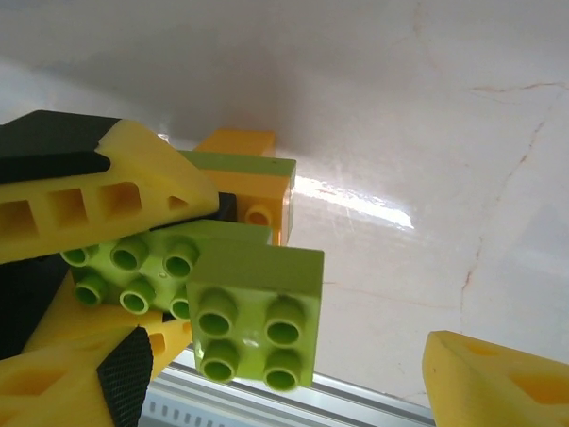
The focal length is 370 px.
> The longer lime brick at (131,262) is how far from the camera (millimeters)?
105
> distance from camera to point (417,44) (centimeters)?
16.3
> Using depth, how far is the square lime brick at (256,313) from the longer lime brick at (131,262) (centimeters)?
4.2
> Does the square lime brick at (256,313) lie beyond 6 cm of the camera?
Yes.
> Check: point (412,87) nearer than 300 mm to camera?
Yes.
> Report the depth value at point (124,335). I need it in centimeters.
8.4
